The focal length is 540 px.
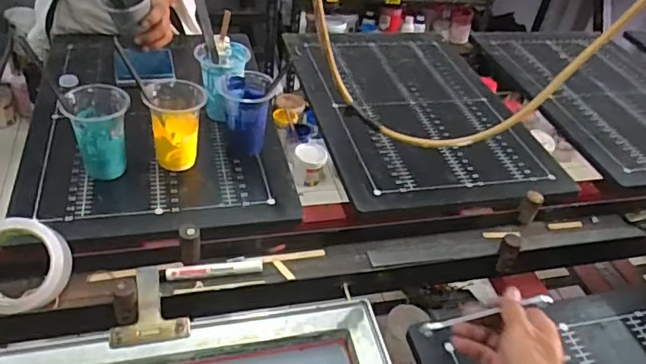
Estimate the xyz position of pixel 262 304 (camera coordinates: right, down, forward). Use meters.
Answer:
(-0.070, 0.143, 0.631)

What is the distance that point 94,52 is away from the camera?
1.099 meters

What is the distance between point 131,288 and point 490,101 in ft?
2.756

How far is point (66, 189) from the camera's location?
790 mm

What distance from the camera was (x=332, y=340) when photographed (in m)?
0.624

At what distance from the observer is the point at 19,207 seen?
744 mm

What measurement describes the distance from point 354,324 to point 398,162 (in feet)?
1.245

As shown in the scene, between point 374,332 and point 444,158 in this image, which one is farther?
point 444,158

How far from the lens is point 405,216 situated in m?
0.817

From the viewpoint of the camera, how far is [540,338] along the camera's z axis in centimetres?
47.0

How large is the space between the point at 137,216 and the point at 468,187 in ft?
1.711

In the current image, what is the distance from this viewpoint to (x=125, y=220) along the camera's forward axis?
0.754m

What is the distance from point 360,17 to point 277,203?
1.896 m

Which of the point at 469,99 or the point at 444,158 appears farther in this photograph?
the point at 469,99

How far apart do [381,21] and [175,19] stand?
1.529 m

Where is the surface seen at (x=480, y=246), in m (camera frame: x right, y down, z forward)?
(0.228, 0.094, 0.780)

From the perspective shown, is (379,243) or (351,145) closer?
(379,243)

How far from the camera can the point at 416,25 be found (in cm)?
257.4

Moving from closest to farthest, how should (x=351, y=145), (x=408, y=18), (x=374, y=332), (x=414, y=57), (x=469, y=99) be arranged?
(x=374, y=332)
(x=351, y=145)
(x=469, y=99)
(x=414, y=57)
(x=408, y=18)

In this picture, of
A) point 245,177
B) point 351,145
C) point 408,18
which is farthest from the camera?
point 408,18

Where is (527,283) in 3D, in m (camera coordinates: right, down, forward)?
(0.292, 0.145, 0.769)

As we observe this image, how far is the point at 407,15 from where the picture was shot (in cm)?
254.6

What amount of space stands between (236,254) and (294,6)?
6.266ft
